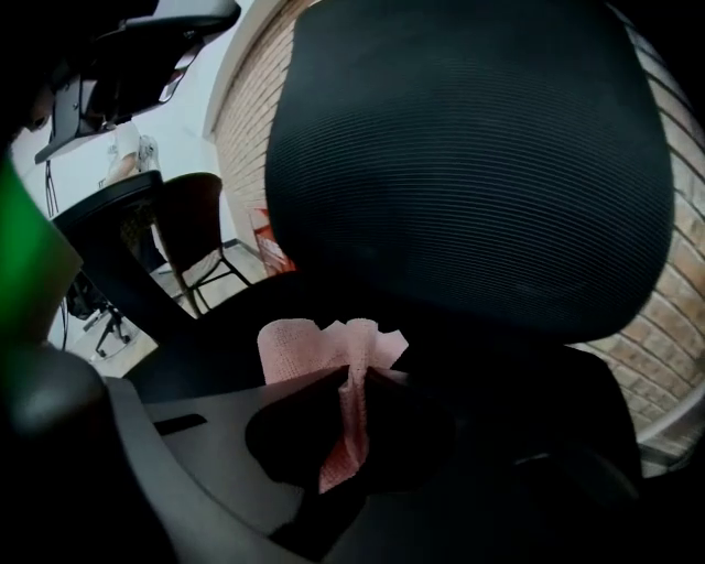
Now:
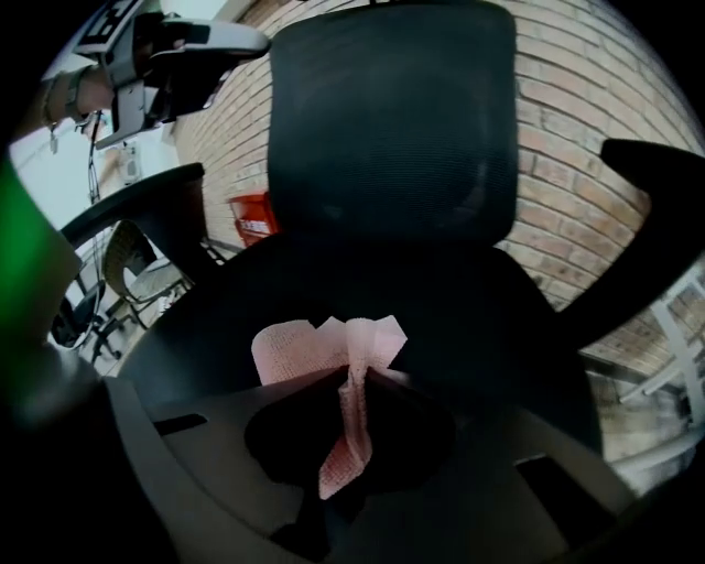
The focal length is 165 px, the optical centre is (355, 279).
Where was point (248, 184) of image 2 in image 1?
hidden
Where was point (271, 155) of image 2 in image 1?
[270, 162]
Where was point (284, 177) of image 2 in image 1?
[289, 193]
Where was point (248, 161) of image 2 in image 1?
hidden
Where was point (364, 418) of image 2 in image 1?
on the gripper
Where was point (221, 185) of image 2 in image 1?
[252, 190]
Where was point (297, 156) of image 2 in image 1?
[309, 162]
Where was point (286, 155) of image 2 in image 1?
[293, 160]
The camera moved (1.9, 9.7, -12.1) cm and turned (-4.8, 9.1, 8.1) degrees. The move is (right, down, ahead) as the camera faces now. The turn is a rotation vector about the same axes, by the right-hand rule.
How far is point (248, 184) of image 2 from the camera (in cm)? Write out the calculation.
In image 1: hidden, so can't triangulate
Depth: about 74.5 cm
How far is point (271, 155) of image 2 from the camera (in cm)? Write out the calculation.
In image 1: (270, 162)
Lens distortion: too large to triangulate
Depth: about 24.4 cm
